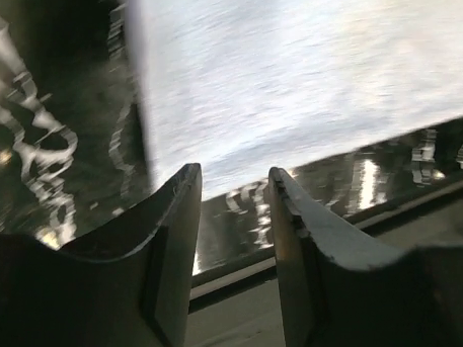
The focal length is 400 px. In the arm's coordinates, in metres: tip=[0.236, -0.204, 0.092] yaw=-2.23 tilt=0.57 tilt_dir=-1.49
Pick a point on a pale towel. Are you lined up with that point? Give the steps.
Pale towel: at (317, 18)
Going straight down, the gripper lands at: (174, 97)
Gap right in the picture ≈ 0.077 m
Gap up in the picture ≈ 0.038 m
Picture right, in the arm's axes = (cos(yaw), sin(yaw)) = (cos(-2.23), sin(-2.23)) = (-0.612, -0.790)
Picture up, in the arm's axes = (-sin(yaw), cos(yaw)) = (0.790, -0.612)
Move = gap right × picture right + gap up × picture up = 0.077 × (-0.612, -0.790) + 0.038 × (0.790, -0.612) = (-0.017, -0.084) m
Goal = tip + move = (0.236, -0.204) + (-0.017, -0.084) = (0.219, -0.288) m
Length of the move = √((-0.017)² + (-0.084)²) = 0.086 m
Lined up (within 0.02 m)? 0.086 ≥ 0.02, so no
